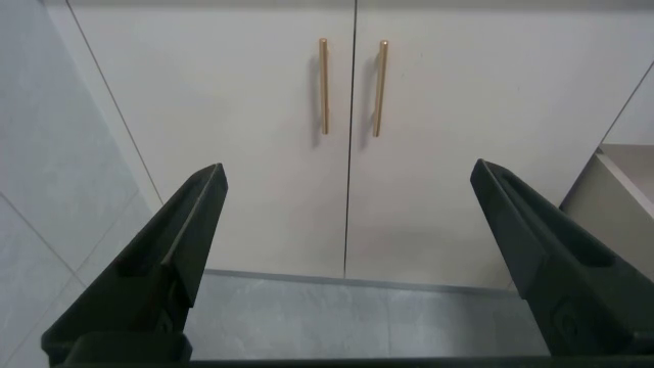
What's the distance to the cabinet doors at pixel [357, 153] from the camera position?
=> From the lens, the cabinet doors at pixel [357, 153] is about 53.1 cm away.
how far is it the cabinet doors at pixel [357, 153] to the spot at [55, 263]
=> The distance of the cabinet doors at pixel [357, 153] from the spot at [55, 263] is about 48.6 cm.
Is distance camera to the spot at [232, 133] smaller than 100 cm?
=> Yes
Measure the spot at [46, 142] to the spot at [590, 61], straight line.
=> The straight-line distance between the spot at [46, 142] and the spot at [590, 61] is 72.5 cm.
From the camera's viewpoint, is the spot at [590, 61] closer in than the spot at [43, 290]?
=> Yes
Report the point-to-point distance between the spot at [600, 99] and the spot at [232, 133].
=> The distance from the spot at [600, 99] to the spot at [232, 133] is 52.3 cm.
